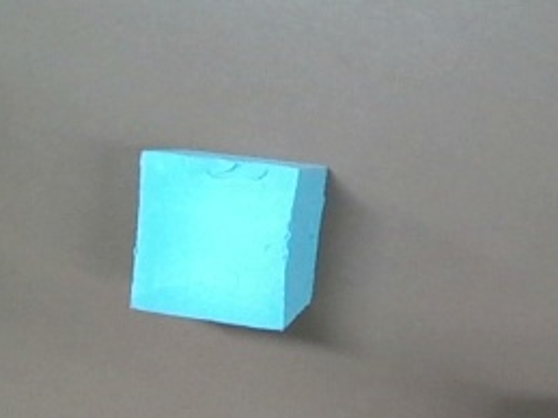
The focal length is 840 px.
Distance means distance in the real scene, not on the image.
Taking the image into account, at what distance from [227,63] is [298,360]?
0.132 m

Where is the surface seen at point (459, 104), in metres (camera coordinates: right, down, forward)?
(0.074, -0.042, 0.347)

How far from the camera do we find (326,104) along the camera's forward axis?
360mm

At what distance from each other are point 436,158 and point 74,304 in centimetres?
17.9

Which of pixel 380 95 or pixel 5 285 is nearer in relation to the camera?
pixel 380 95

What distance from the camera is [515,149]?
1.126ft

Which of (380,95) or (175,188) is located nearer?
(175,188)

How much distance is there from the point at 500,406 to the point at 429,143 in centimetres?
11.6

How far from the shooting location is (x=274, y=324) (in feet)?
1.015

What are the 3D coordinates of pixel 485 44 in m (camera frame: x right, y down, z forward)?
(0.083, -0.065, 0.344)

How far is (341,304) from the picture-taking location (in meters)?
0.363

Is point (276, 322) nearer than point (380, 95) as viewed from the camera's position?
Yes

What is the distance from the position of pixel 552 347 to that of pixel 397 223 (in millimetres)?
84

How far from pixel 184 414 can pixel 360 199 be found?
5.12 inches

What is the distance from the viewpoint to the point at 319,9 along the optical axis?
358 mm

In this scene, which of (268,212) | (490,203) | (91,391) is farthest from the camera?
(91,391)

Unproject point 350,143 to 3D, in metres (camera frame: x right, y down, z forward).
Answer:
(0.030, -0.027, 0.359)

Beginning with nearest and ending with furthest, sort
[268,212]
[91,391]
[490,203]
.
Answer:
[268,212]
[490,203]
[91,391]

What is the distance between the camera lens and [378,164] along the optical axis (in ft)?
1.169

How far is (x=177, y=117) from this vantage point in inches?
14.76

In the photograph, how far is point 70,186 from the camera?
0.389 meters

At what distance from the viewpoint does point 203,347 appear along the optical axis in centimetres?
37.9

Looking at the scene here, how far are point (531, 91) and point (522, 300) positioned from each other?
8.5 cm
